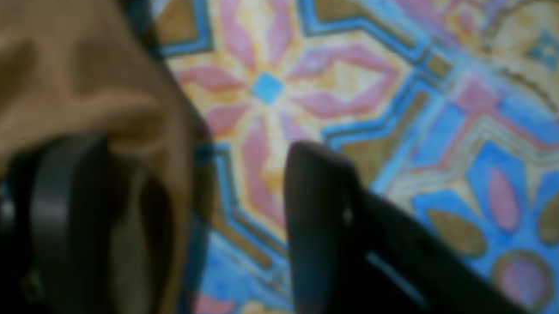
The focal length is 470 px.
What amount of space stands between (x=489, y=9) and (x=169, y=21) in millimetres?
96

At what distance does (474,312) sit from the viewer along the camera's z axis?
66 mm

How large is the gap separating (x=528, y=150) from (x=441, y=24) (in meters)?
0.045

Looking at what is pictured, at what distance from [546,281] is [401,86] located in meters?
0.068

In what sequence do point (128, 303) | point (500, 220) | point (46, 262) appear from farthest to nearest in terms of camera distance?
1. point (500, 220)
2. point (128, 303)
3. point (46, 262)

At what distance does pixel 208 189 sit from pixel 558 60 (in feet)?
0.366

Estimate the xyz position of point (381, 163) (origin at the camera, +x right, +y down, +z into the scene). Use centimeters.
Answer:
(2.8, 0.2, 14.3)

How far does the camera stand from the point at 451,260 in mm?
77

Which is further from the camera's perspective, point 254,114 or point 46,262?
point 254,114

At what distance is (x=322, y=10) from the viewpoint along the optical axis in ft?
0.492

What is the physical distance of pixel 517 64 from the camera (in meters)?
0.158

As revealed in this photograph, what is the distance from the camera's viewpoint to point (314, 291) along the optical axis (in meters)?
0.094

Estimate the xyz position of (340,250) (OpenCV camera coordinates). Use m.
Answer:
(0.010, 0.017, 0.084)

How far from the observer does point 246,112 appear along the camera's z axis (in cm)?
13.8

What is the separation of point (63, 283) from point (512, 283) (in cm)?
12.1

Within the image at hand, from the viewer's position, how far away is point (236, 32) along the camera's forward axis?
0.143 m

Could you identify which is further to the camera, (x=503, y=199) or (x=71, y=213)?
(x=503, y=199)

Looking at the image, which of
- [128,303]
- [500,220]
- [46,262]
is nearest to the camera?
[46,262]

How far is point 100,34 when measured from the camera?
4.53 inches

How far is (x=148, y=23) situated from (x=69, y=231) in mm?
82

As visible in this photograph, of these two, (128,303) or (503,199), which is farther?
(503,199)

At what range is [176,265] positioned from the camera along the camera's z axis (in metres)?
0.109

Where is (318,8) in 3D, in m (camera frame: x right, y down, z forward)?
(0.010, -0.044, 0.150)
